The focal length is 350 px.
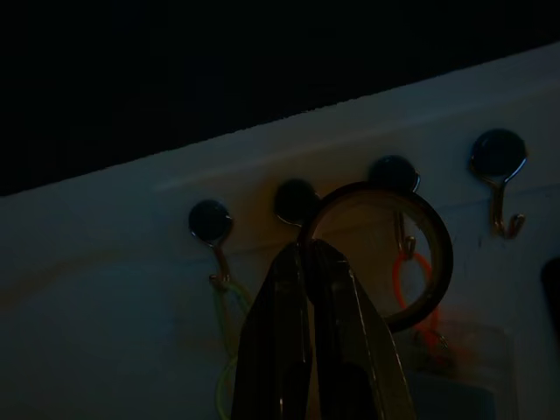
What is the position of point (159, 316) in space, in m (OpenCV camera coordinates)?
(-0.066, 0.055, 0.189)

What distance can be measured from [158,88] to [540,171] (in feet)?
0.59

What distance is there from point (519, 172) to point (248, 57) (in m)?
0.13

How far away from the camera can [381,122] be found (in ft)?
0.54

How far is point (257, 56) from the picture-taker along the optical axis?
0.17 meters

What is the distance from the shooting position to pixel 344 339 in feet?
0.23

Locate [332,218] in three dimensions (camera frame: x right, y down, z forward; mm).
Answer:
(17, 2, 118)

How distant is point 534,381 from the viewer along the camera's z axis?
0.17 metres

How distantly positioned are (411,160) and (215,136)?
3.71 inches

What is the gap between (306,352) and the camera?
72mm

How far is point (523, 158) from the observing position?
0.15 m

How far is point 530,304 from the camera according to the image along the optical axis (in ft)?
0.54

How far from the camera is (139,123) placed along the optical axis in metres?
0.18

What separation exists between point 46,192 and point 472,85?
0.717 ft

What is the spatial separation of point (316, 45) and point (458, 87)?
0.218 ft

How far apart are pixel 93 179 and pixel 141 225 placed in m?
0.04

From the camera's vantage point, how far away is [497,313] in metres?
0.17

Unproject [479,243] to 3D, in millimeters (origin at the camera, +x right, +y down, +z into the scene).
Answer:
(89, 14, 160)
